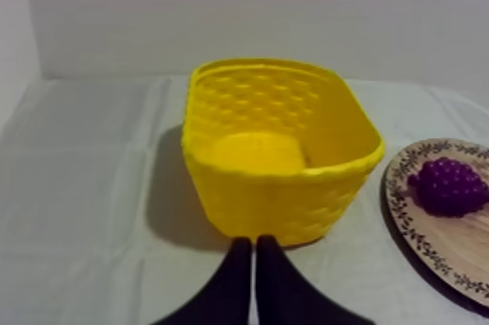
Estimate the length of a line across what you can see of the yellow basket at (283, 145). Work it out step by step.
True size ≈ 17.2 cm
Edge pixels: (182, 137), (374, 166)
Size in pixels = sqrt((374 - 182)^2 + (166 - 137)^2) = 194 px
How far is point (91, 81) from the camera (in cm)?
64.7
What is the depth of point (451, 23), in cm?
63.8
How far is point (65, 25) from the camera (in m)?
0.59
